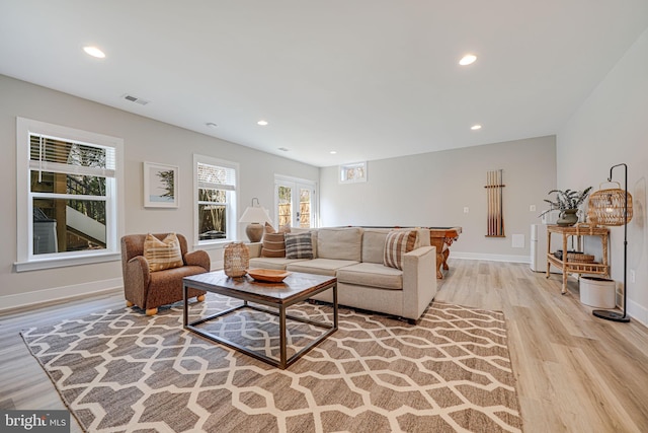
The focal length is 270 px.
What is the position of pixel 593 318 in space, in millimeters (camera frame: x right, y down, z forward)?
(2580, 978, 2580)

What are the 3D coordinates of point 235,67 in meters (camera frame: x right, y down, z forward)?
(-0.94, -1.58, 2.87)

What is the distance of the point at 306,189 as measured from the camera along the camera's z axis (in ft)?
26.4

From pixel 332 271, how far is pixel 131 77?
313 centimetres

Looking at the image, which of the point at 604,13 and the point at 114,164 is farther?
the point at 114,164

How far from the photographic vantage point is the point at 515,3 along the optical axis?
201cm

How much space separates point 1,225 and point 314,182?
6.30 meters

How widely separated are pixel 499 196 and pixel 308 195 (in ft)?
15.9

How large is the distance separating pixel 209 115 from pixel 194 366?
360 centimetres

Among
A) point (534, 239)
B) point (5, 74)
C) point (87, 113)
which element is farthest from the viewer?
point (534, 239)

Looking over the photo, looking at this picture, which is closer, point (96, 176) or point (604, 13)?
point (604, 13)

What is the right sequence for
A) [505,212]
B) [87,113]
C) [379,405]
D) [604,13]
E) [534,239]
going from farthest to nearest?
1. [505,212]
2. [534,239]
3. [87,113]
4. [604,13]
5. [379,405]

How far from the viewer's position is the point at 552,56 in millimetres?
2697

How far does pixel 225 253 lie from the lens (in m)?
2.45

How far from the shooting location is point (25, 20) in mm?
2170

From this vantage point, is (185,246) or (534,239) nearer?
(185,246)

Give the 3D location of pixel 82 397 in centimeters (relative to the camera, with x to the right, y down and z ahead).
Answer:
(-136, 101, 152)

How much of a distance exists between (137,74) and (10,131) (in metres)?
1.59

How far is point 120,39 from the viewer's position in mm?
2387

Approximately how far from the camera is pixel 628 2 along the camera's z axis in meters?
2.04

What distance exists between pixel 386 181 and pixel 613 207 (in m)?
4.86

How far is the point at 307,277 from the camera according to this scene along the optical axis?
2445mm

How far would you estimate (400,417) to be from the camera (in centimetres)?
135
